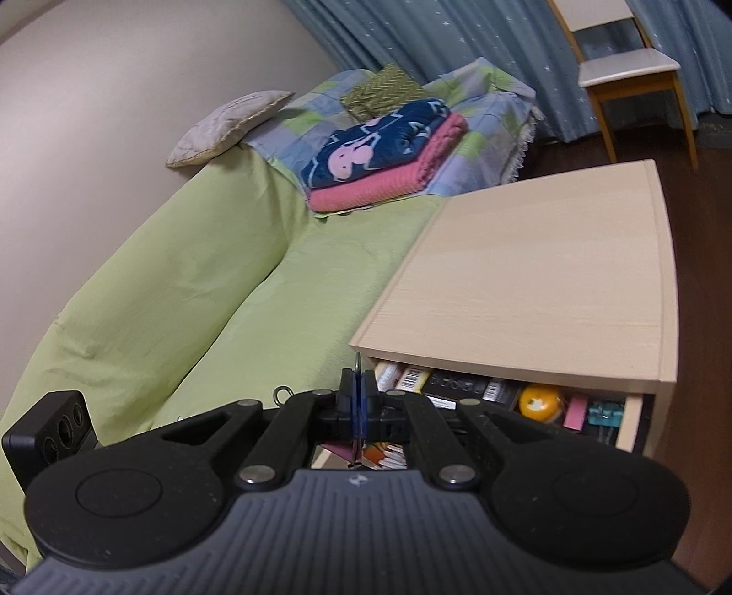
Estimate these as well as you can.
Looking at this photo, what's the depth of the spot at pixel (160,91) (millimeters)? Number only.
1157
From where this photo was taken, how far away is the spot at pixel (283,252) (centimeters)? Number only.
123.6
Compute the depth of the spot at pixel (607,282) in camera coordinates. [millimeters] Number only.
265
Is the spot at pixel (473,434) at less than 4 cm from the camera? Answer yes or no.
No
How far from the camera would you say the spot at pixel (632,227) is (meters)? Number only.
0.282
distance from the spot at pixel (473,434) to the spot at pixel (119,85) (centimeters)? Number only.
176.0
